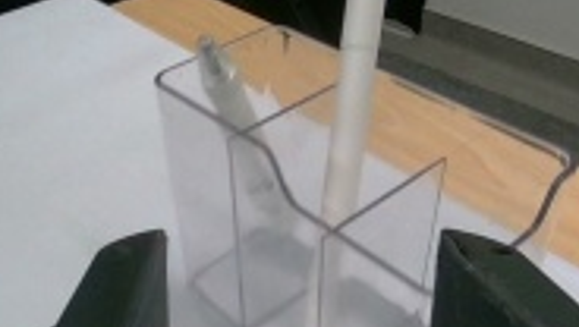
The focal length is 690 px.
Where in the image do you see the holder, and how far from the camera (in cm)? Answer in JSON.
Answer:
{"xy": [363, 281], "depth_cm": 19.3}

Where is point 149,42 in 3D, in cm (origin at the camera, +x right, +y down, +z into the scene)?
(-10.0, -8.5, 49.1)

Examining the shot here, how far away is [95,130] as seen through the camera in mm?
399

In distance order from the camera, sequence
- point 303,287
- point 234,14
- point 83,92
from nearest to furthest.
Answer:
point 303,287 < point 83,92 < point 234,14

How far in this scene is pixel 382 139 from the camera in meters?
0.248

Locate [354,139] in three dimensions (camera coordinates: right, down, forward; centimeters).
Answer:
(2.2, -0.8, 23.9)

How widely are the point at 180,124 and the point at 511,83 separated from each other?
1.606 m

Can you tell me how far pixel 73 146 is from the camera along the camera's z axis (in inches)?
15.23

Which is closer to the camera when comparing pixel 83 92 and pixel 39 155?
pixel 39 155

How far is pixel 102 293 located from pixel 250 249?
0.519ft

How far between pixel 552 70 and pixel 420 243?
1588 millimetres

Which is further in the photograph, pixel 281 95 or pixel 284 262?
pixel 281 95

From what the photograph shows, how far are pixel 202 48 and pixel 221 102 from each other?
20 millimetres

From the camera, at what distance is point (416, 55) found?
6.154 feet

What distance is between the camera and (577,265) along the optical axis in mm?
336

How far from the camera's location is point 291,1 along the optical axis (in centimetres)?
152.7

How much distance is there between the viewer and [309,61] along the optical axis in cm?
26.1

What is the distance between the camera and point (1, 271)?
0.994 feet
